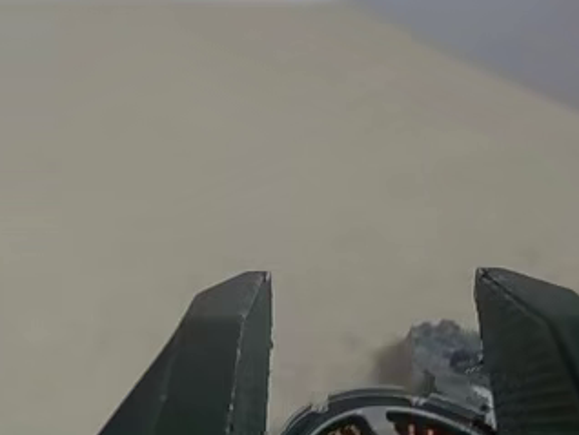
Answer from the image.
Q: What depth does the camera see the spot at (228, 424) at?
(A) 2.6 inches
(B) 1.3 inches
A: (A) 2.6 inches
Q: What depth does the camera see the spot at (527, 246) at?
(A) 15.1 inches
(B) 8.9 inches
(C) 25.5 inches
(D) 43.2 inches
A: (A) 15.1 inches
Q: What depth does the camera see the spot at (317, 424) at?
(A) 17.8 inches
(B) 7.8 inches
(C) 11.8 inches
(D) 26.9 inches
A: (B) 7.8 inches
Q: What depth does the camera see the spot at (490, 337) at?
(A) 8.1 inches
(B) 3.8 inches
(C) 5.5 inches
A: (B) 3.8 inches
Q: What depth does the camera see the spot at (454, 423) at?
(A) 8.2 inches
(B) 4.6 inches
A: (A) 8.2 inches
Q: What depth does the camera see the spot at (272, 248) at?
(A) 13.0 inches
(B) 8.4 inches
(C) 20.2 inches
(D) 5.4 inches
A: (A) 13.0 inches
